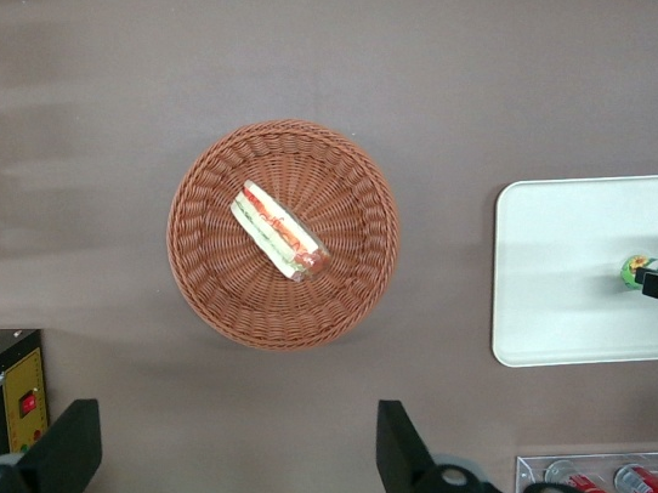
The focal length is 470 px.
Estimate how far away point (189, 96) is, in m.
0.593
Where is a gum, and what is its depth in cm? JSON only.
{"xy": [635, 268], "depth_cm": 63.8}
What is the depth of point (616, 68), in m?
0.595
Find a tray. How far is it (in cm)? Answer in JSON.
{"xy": [567, 275], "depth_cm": 63.5}
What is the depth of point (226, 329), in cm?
57.8
